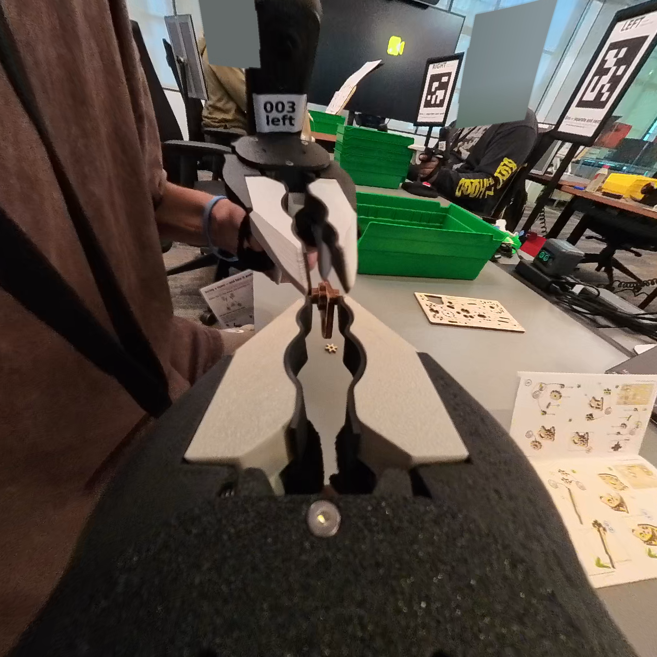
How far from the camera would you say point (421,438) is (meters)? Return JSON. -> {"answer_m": 0.068}
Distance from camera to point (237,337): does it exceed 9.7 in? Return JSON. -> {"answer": true}
